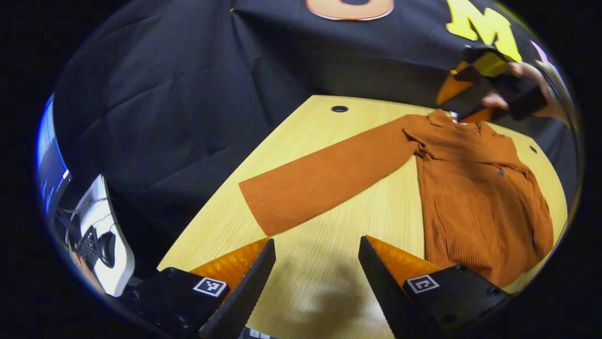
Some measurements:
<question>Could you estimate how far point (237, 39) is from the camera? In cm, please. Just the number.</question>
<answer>44.8</answer>
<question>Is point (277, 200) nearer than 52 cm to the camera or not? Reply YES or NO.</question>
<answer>YES.</answer>
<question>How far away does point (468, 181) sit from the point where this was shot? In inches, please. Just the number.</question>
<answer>9.9</answer>
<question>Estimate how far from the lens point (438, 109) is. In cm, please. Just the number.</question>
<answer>44.5</answer>
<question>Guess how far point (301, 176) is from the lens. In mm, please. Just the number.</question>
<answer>339</answer>
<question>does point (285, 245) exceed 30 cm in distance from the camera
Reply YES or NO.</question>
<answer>NO.</answer>
